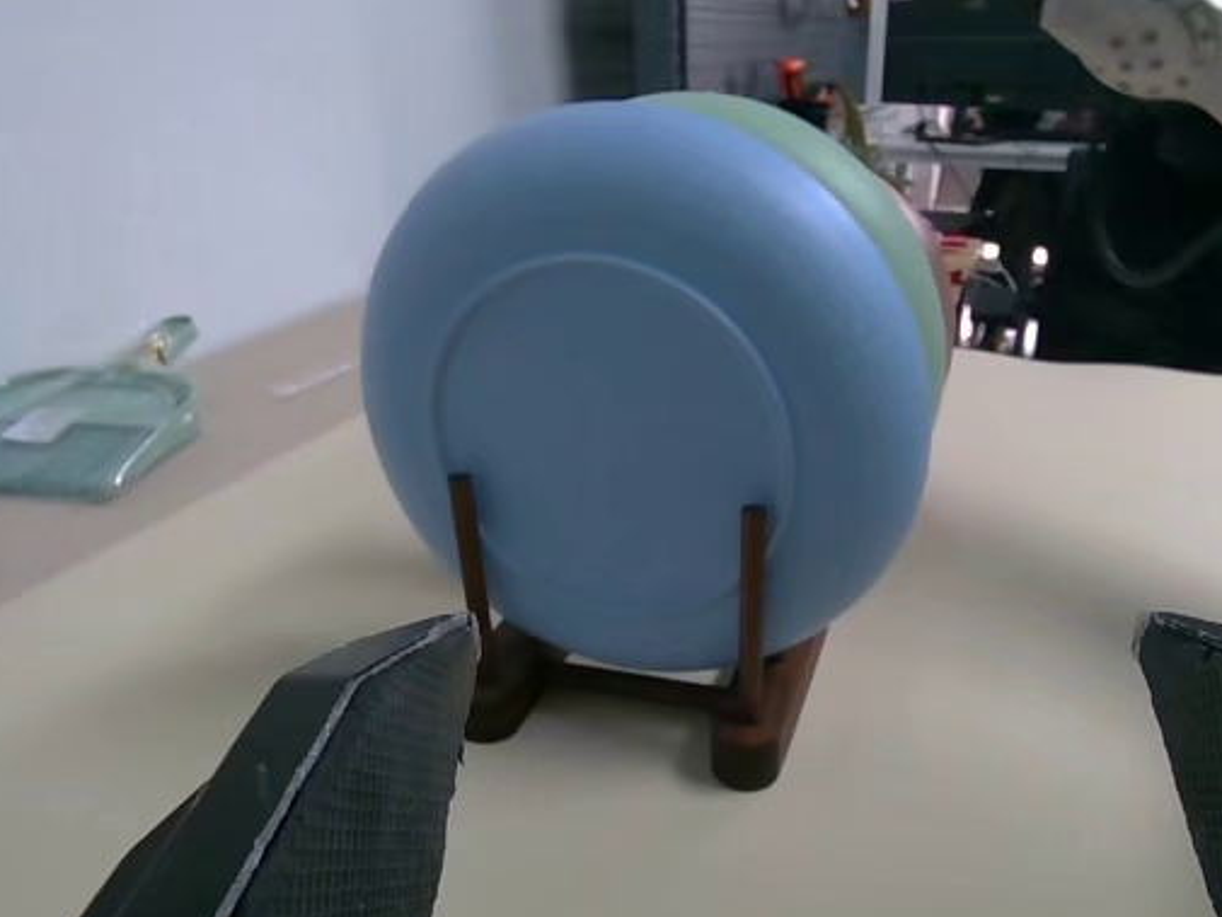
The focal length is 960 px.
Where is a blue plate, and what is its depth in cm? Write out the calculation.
Position in the image: (644, 388)
Edges: (436, 176), (857, 596)
Span in the image = √((857 − 436)² + (596 − 176)²) = 595 px
True span ≈ 16.7 cm
Distance = focal length × true span / span in the image = 960 × 16.7 / 595 = 26.9 cm
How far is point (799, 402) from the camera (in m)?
0.25
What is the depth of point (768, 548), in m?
0.27
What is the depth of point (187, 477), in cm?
52.3
